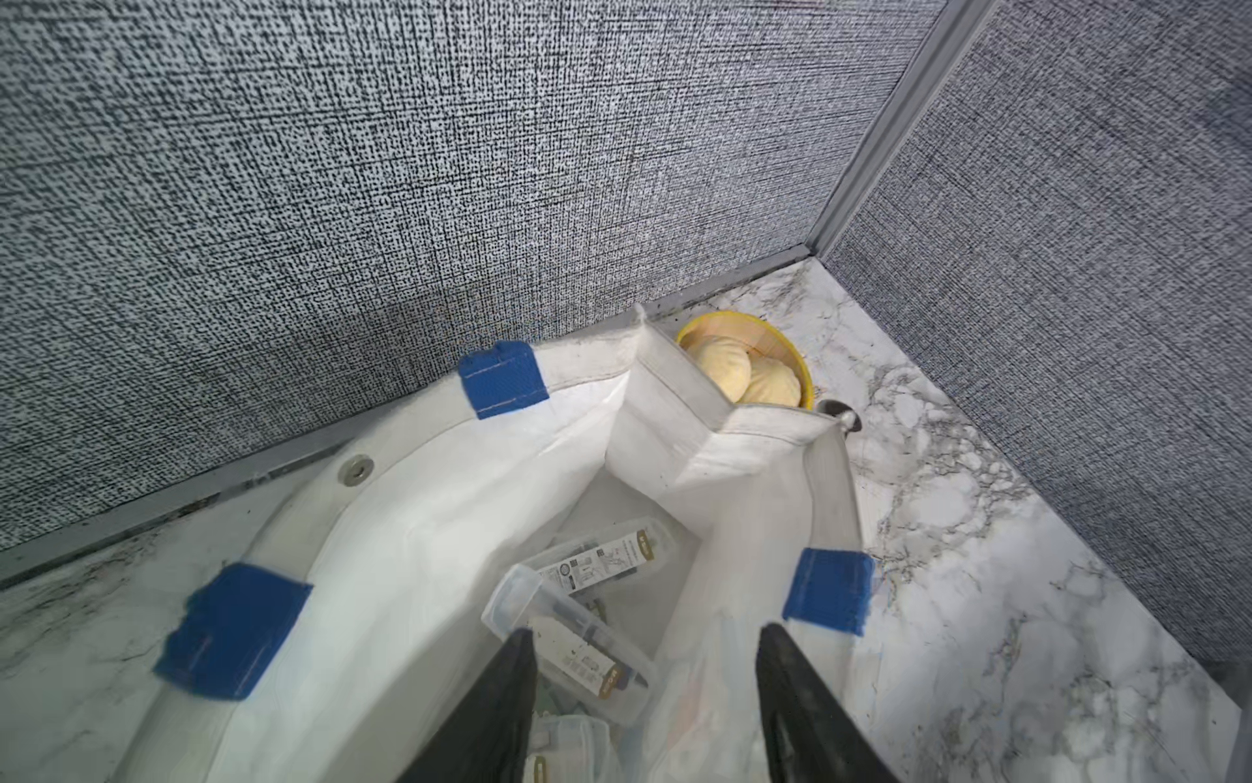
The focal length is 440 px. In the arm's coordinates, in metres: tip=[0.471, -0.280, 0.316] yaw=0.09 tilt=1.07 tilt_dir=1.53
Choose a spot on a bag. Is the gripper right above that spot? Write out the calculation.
Bag: at (584, 433)
Spot straight below the gripper: (553, 689)
Offset right in the picture ≈ -0.001 m
Offset up in the picture ≈ 0.133 m
Picture right, in the arm's axes = (cos(yaw), sin(yaw)) = (cos(0.09), sin(0.09)) = (0.996, 0.090)
Picture up, in the arm's axes = (-sin(yaw), cos(yaw)) = (-0.090, 0.996)
Move = offset right × picture right + offset up × picture up = -0.001 × (0.996, 0.090) + 0.133 × (-0.090, 0.996) = (-0.013, 0.132) m
Target = tip + move = (0.471, -0.280) + (-0.013, 0.132) = (0.458, -0.148) m
Length of the move = √((-0.013)² + 0.132²) = 0.133 m
Lined up (within 0.02 m)? 0.133 ≥ 0.02, so no
